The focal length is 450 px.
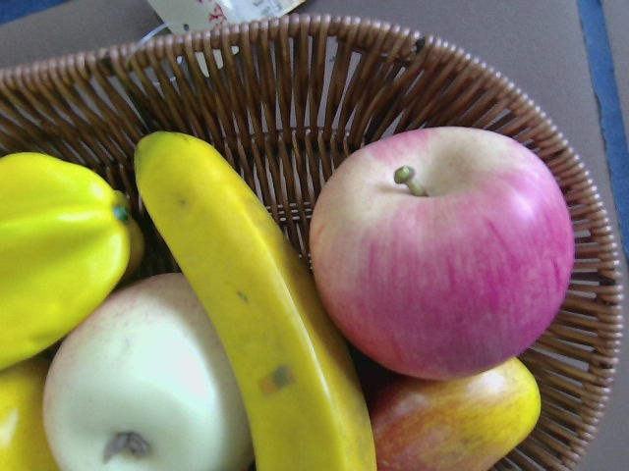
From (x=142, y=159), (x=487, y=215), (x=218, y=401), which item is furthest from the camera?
(x=142, y=159)

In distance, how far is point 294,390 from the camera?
0.131m

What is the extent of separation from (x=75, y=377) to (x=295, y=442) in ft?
0.234

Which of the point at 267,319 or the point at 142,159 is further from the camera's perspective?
the point at 142,159

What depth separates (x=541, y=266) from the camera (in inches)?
4.73

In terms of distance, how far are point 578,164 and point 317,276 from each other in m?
0.100

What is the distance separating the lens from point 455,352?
12.9cm

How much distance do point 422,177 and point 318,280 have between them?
0.044 meters

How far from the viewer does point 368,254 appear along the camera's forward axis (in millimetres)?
125

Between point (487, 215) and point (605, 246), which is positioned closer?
point (487, 215)

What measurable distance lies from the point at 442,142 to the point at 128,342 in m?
0.118

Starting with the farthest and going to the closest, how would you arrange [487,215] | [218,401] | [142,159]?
[142,159] > [218,401] > [487,215]

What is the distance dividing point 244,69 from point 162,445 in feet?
0.419

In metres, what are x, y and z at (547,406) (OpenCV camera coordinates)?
(0.094, 0.070, 0.183)

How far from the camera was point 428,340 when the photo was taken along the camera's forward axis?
12.6cm

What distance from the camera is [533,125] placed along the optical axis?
157 mm

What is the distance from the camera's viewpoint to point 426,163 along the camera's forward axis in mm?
139

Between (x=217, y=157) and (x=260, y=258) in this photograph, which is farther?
(x=217, y=157)

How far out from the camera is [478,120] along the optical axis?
16.4 cm

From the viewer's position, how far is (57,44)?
0.641 ft

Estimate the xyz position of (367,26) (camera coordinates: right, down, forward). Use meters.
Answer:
(0.017, -0.068, 0.150)

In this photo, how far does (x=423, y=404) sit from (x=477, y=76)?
0.114 m

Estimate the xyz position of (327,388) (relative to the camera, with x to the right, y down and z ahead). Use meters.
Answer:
(0.003, 0.044, 0.130)
